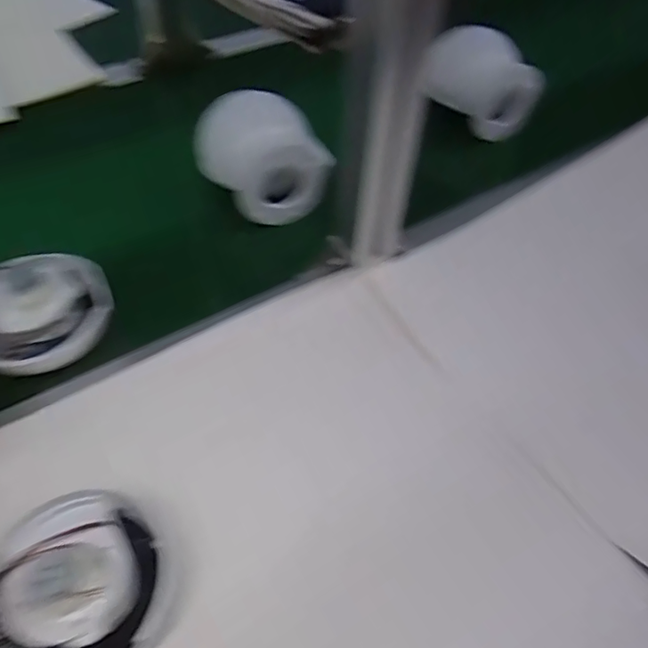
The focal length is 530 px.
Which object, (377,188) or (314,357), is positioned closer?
(377,188)

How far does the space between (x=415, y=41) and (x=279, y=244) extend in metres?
0.29

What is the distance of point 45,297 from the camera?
1.352 ft

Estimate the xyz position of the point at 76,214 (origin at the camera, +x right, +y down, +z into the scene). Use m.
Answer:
(-0.277, -0.123, 0.599)

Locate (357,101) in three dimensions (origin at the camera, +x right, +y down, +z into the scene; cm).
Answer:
(2.3, -15.1, 36.1)

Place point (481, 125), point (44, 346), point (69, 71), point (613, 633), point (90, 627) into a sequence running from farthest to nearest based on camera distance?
point (69, 71) → point (481, 125) → point (44, 346) → point (613, 633) → point (90, 627)

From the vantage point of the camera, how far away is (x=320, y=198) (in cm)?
53.3

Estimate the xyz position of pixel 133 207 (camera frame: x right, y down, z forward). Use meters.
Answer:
(-0.218, -0.133, 0.609)

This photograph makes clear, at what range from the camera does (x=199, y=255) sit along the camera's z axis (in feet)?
2.00

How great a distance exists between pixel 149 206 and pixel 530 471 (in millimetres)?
480

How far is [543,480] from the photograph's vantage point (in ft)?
1.27

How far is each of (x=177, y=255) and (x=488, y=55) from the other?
0.40 metres

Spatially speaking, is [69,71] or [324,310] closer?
[324,310]

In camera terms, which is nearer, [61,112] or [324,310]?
[324,310]

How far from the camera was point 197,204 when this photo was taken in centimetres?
60.9

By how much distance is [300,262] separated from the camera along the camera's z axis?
582 millimetres

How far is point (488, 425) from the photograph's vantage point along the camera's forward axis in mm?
410

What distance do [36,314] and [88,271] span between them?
60 mm

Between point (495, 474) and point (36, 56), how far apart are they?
2.429ft

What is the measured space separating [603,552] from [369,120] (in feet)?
1.09

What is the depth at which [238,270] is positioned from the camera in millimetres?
605

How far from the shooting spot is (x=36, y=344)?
408 mm

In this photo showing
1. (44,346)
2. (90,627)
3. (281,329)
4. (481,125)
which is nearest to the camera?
(90,627)
